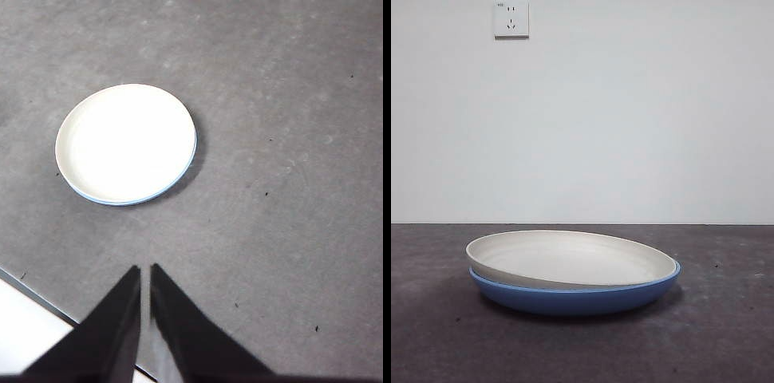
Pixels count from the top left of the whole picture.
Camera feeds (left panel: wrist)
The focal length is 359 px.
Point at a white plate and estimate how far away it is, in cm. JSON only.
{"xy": [123, 141], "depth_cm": 54.0}
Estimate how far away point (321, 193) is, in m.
0.446
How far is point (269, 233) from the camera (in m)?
0.432
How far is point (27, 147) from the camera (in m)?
0.583
